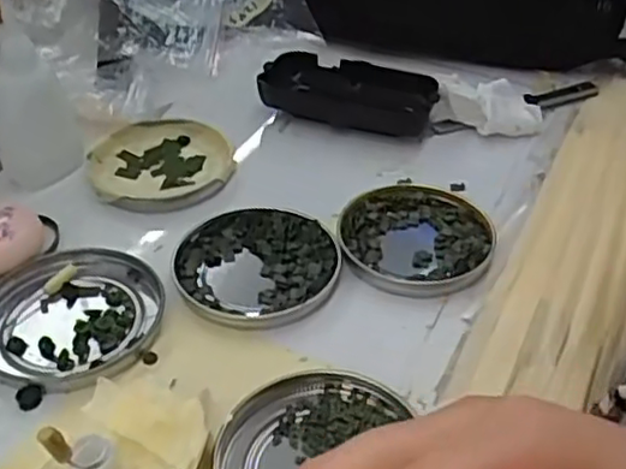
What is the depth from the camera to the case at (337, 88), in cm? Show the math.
Edge pixels: (256, 78), (432, 108)
Actual span parallel to the image plane ~ 11.5 cm
Span in pixels = sqrt((432 - 256)**2 + (108 - 78)**2) = 179 px
Focal length ~ 760 px
Distance = focal length * actual span / span in pixels = 760 * 11.5 / 179 = 48.8 cm
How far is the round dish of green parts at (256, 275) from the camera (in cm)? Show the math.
Edge pixels: (172, 267), (342, 267)
Actual span parallel to the image plane ~ 8.2 cm
Span in pixels = 342 - 172 = 170 px
Distance = focal length * actual span / span in pixels = 760 * 8.2 / 170 = 36.7 cm
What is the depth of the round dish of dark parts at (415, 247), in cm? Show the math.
Edge pixels: (337, 240), (495, 240)
Actual span parallel to the image plane ~ 8.2 cm
Span in pixels = 495 - 337 = 158 px
Distance = focal length * actual span / span in pixels = 760 * 8.2 / 158 = 39.4 cm
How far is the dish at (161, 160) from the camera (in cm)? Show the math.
Edge pixels: (87, 175), (236, 161)
Actual span parallel to the image plane ~ 8.5 cm
Span in pixels = sqrt((236 - 87)**2 + (175 - 161)**2) = 150 px
Distance = focal length * actual span / span in pixels = 760 * 8.5 / 150 = 43.1 cm
